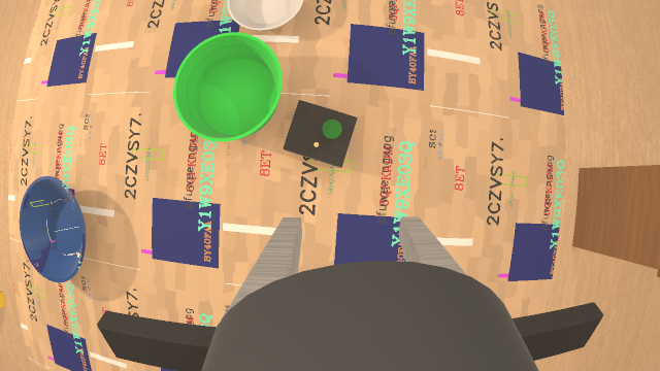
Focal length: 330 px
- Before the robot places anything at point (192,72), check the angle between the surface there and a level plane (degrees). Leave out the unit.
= 79
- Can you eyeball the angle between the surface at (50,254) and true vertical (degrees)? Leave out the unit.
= 41
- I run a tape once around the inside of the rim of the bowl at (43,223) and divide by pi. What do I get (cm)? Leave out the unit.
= 14
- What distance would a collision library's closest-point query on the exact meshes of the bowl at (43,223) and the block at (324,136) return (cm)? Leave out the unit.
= 28
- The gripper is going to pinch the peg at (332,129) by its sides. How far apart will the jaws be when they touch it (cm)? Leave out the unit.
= 2
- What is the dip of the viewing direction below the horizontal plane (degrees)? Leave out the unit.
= 89
